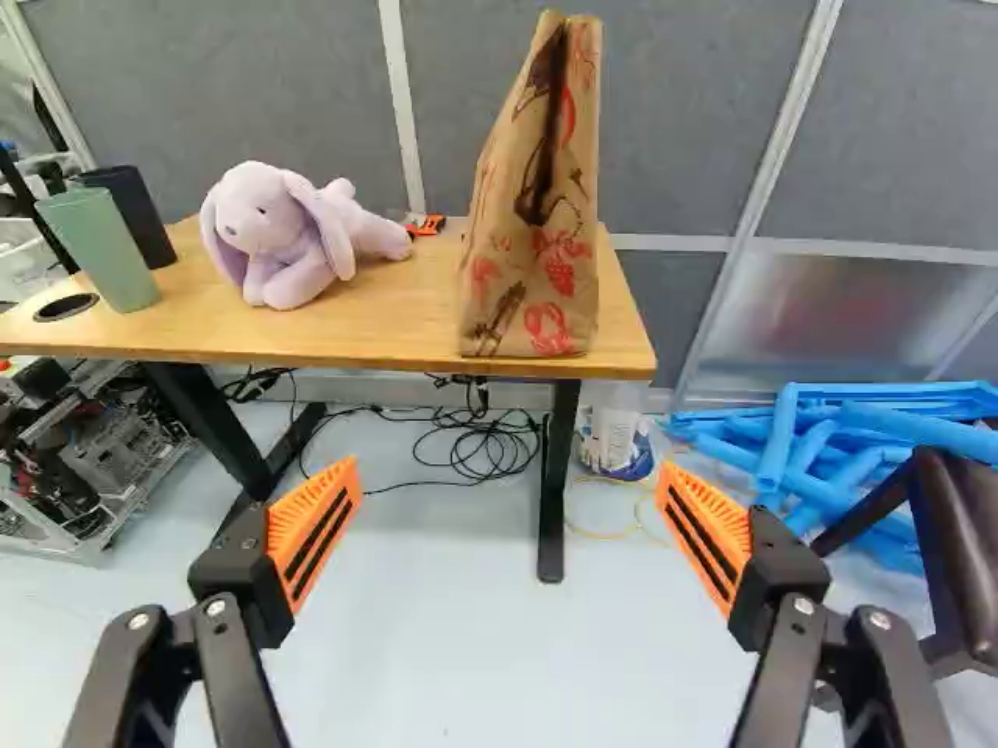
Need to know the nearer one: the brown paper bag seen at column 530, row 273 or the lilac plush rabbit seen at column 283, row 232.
the brown paper bag
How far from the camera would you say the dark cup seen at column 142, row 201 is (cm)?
63.8 cm
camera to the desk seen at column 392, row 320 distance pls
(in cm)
57.2 cm
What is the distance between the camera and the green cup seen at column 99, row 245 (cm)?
51.4 cm
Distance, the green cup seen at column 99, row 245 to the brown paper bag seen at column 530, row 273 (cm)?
63.2 cm
